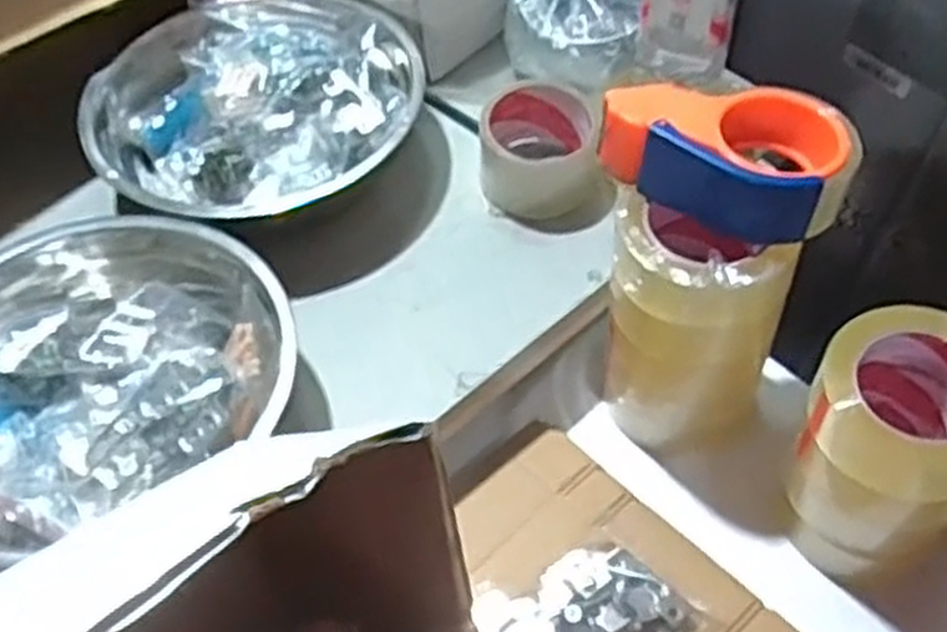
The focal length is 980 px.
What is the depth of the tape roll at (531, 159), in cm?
75.3
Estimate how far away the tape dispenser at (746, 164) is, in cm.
58.6
